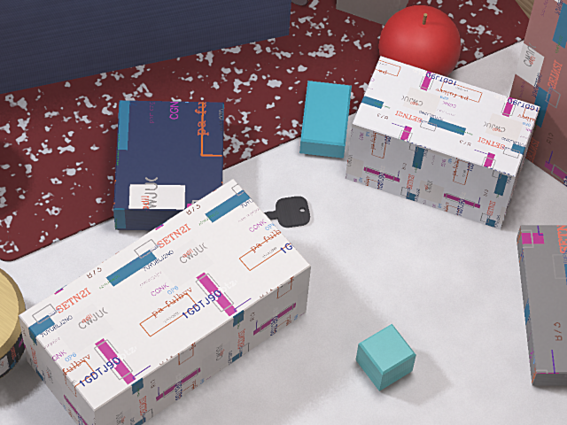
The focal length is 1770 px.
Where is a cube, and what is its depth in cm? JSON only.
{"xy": [385, 357], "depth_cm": 116.5}
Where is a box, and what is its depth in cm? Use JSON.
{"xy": [439, 142], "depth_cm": 120.0}
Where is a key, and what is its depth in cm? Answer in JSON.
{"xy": [291, 212], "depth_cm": 124.7}
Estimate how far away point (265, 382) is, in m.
1.183
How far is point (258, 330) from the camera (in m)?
1.176
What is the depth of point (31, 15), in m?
1.222
